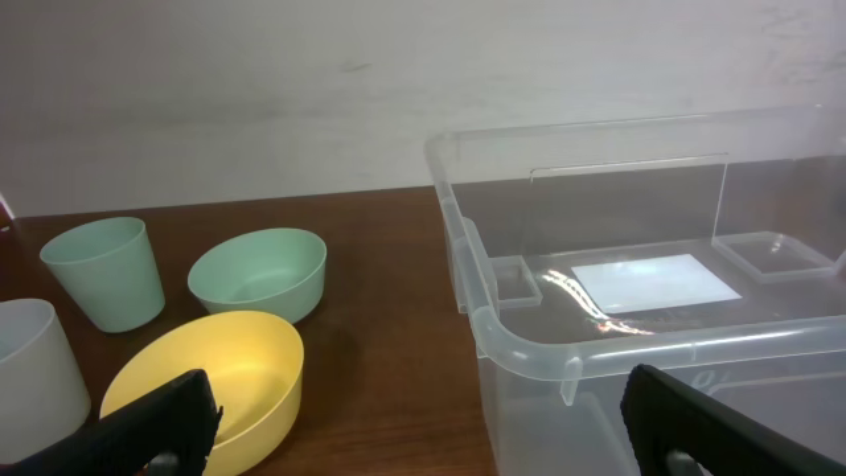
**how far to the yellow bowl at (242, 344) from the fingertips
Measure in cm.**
26.3 centimetres

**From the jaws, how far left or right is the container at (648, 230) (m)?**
Right: 0.228 metres

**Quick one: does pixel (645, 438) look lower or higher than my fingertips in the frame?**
Lower

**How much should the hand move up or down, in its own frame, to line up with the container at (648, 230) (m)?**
Down: 0.112 metres

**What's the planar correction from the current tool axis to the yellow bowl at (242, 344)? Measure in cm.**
Left: 13.4 centimetres, then down: 13.7 centimetres

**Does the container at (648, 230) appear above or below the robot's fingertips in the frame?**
Above

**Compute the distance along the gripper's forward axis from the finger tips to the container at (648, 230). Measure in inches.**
12.8 inches

